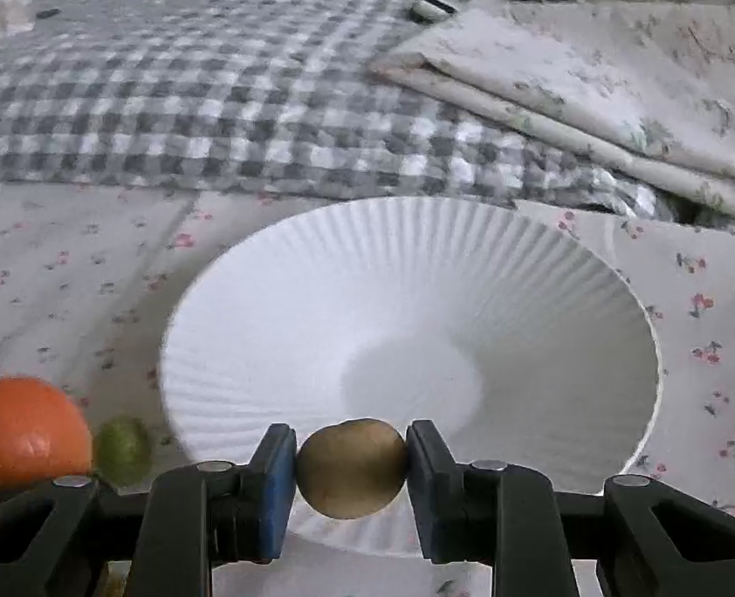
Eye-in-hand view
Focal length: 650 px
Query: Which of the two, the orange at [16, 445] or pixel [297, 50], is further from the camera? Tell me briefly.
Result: That would be pixel [297, 50].
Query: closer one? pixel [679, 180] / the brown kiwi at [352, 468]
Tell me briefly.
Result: the brown kiwi at [352, 468]
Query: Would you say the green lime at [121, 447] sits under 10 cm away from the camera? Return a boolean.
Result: False
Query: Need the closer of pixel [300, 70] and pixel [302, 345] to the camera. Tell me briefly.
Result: I'd say pixel [302, 345].
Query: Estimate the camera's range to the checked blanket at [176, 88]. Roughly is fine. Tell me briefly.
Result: 47 cm, roughly.
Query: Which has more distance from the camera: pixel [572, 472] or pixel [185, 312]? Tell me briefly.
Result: Pixel [185, 312] is the more distant one.
